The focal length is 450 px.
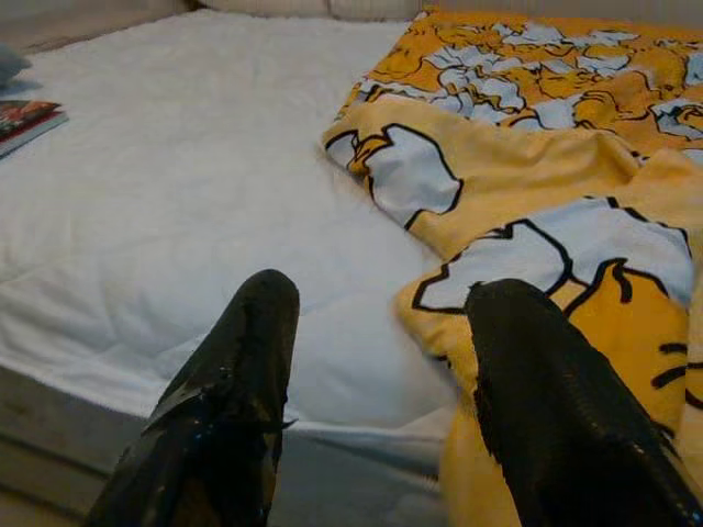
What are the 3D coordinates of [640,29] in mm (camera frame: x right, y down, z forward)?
(708, -579, 1094)

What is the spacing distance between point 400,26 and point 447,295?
1.03 meters

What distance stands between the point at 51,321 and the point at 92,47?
847mm

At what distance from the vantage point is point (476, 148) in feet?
1.55

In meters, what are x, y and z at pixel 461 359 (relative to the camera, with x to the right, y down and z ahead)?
(0.072, 0.063, 0.297)

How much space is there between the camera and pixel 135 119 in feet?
2.22

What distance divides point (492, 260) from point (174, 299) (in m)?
0.27

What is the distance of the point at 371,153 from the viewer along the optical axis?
0.46 m

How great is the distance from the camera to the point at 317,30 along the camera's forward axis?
3.719 ft

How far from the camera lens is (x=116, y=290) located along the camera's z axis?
16.08 inches

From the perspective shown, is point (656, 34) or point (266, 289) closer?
point (266, 289)

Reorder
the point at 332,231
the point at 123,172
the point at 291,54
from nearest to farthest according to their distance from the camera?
the point at 332,231 < the point at 123,172 < the point at 291,54

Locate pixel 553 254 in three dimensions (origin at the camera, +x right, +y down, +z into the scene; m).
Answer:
(0.149, -0.007, 0.333)

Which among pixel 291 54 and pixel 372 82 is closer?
pixel 372 82

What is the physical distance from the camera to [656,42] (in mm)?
995

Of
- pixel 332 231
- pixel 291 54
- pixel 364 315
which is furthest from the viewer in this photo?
pixel 291 54

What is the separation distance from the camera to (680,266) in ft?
0.96

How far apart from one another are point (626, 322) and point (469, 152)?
10.07 inches

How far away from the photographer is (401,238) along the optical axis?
17.07 inches

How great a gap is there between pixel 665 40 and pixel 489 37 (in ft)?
1.29

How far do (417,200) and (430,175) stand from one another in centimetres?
3.0

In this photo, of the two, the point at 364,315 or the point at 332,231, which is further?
the point at 332,231

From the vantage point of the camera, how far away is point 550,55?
0.92 meters
